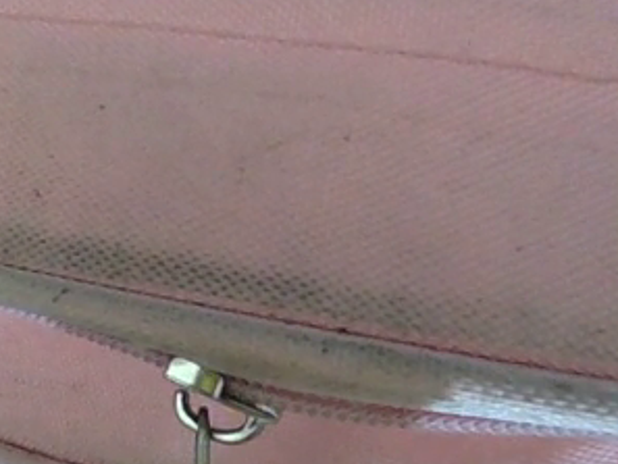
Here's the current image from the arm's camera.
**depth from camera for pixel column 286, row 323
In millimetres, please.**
Depth: 91 mm.

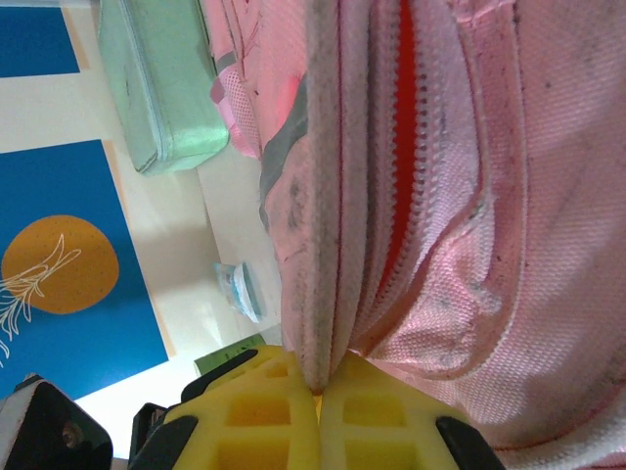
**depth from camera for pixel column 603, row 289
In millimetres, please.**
Depth: 95 mm.

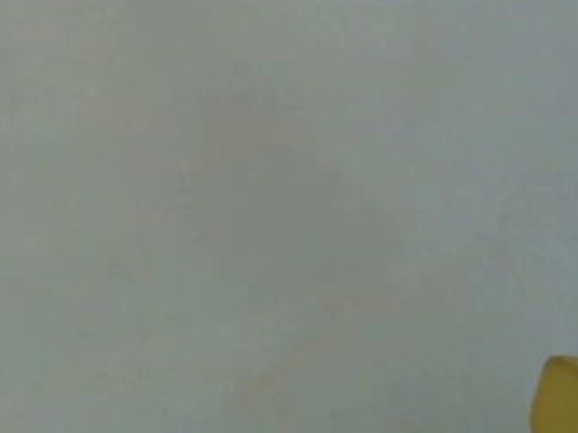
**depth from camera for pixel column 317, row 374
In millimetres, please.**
Depth: 160 mm.

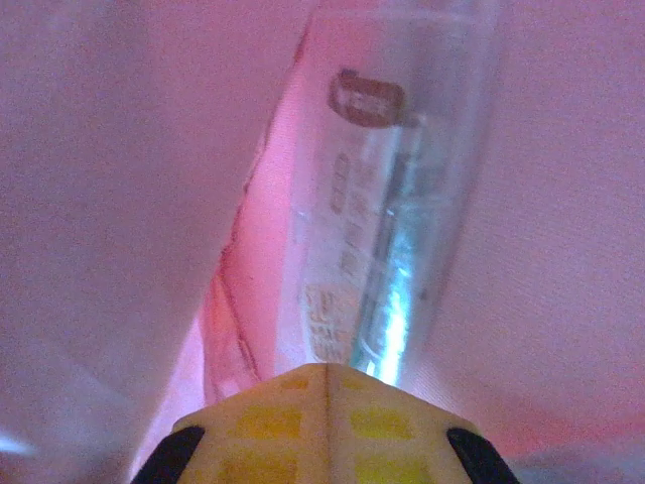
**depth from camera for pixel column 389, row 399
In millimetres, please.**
Depth: 73 mm.

